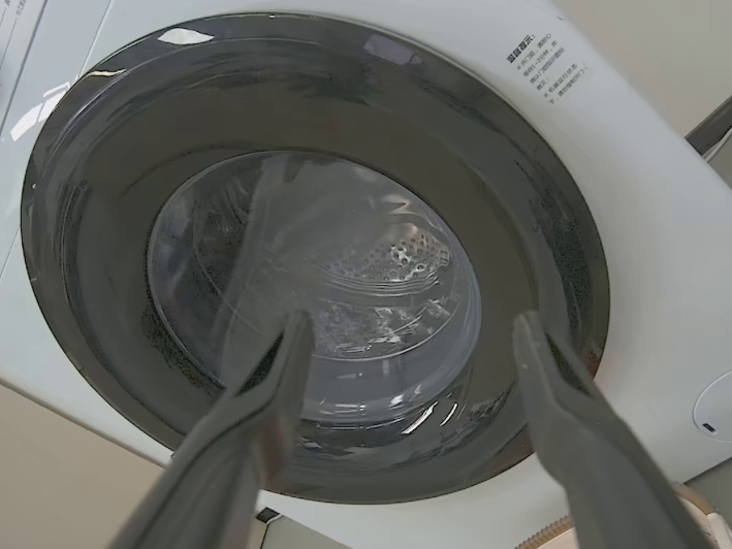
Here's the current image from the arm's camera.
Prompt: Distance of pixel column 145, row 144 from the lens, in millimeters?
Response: 342 mm

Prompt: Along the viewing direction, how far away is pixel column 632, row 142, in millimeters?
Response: 308 mm

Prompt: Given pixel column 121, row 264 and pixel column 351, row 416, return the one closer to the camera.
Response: pixel column 121, row 264

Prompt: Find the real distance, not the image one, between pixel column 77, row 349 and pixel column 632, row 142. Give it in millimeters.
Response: 474 mm

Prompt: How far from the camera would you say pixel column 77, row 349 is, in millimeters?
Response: 461 mm

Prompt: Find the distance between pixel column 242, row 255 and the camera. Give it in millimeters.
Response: 439 mm

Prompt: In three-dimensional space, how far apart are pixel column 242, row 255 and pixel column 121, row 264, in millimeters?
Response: 94 mm

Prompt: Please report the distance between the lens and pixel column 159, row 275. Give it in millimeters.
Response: 442 mm

